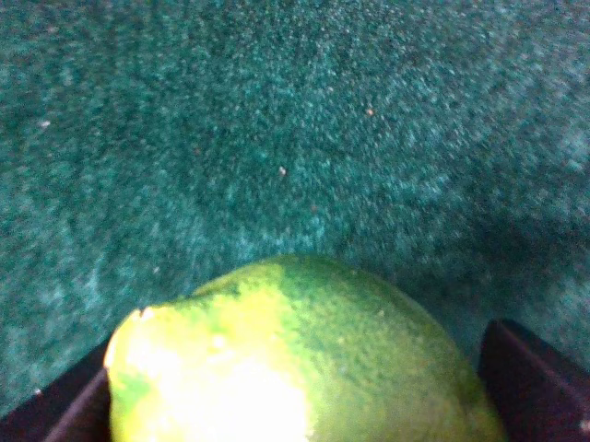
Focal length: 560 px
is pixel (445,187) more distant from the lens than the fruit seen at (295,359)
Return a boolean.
True

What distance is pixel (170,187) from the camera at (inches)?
Approximately 6.5 inches.

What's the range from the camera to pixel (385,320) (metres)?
Approximately 0.087 metres.

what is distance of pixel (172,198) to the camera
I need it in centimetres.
Approximately 16.5 centimetres.

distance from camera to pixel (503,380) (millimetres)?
Approximately 104 millimetres.

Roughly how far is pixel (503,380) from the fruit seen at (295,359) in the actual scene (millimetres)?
Approximately 47 millimetres.

